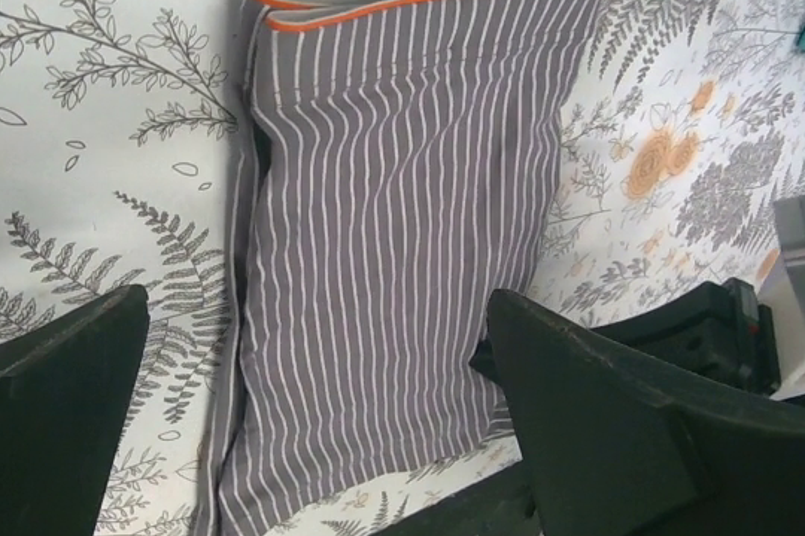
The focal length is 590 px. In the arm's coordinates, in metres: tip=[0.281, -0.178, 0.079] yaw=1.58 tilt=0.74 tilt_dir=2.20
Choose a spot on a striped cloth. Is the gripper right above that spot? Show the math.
Striped cloth: at (404, 91)
Going straight down, the gripper lands at: (208, 215)
Offset right in the picture ~ 0.069 m
Offset up in the picture ~ 0.034 m
Picture right, in the arm's axes = (cos(yaw), sin(yaw)) = (cos(1.58), sin(1.58)) = (-0.009, 1.000)
Picture up, in the arm's axes = (-sin(yaw), cos(yaw)) = (-1.000, -0.009)
Move = offset right * picture right + offset up * picture up = 0.069 * (-0.009, 1.000) + 0.034 * (-1.000, -0.009) = (-0.035, 0.069) m
Goal = tip + move = (0.281, -0.178) + (-0.035, 0.069) = (0.246, -0.109) m
Length of the move = sqrt((-0.035)**2 + 0.069**2) = 0.077 m
Lined up (within 0.02 m)? 0.077 >= 0.02, so no
